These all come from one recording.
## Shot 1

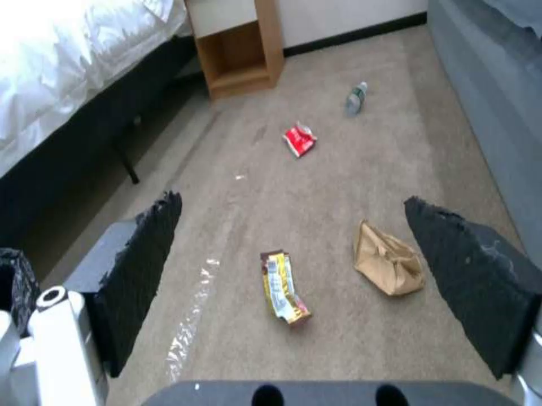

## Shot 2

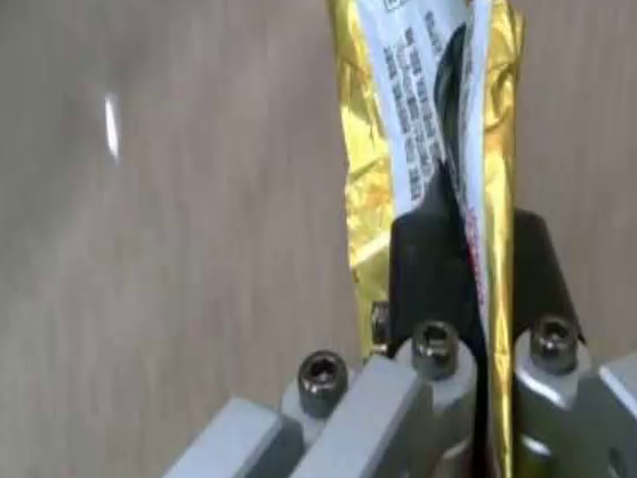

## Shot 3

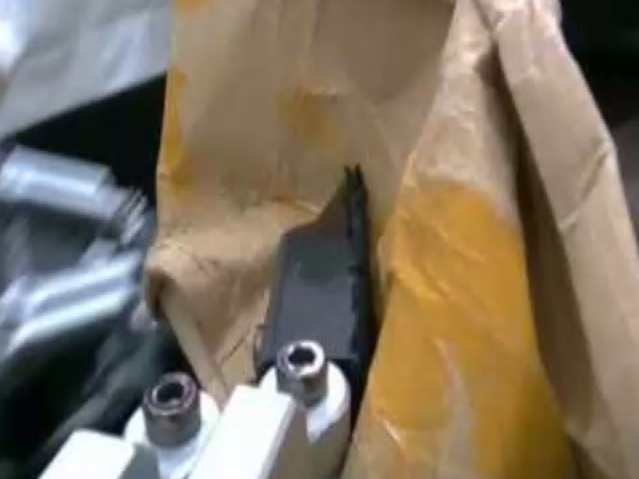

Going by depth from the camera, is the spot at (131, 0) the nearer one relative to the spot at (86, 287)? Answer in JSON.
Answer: {"value": false}
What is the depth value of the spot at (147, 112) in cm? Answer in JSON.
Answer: {"value_cm": 61.6}
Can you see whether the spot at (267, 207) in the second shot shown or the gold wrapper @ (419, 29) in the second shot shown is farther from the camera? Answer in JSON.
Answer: {"value": "spot at (267, 207) in the second shot shown"}
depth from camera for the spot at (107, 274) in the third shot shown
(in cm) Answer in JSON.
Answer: {"value_cm": 21.3}
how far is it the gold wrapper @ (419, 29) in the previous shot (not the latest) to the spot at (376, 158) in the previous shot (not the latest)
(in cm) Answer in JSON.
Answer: {"value_cm": 2.9}
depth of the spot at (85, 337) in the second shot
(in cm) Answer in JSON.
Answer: {"value_cm": 29.5}
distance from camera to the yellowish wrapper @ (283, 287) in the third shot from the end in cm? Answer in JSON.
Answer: {"value_cm": 66.5}
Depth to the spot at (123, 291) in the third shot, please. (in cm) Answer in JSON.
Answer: {"value_cm": 21.4}
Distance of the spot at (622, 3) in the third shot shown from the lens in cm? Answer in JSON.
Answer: {"value_cm": 101.2}
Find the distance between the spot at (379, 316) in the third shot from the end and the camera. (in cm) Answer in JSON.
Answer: {"value_cm": 56.6}
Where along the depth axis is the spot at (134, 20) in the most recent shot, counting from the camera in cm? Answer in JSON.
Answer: {"value_cm": 56.7}
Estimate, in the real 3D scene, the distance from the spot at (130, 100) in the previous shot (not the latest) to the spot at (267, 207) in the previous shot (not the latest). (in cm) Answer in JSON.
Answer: {"value_cm": 12.9}
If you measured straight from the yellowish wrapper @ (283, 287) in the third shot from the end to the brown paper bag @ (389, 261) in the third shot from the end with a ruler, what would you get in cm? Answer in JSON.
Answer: {"value_cm": 24.4}
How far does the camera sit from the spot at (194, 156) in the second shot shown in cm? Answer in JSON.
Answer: {"value_cm": 31.8}
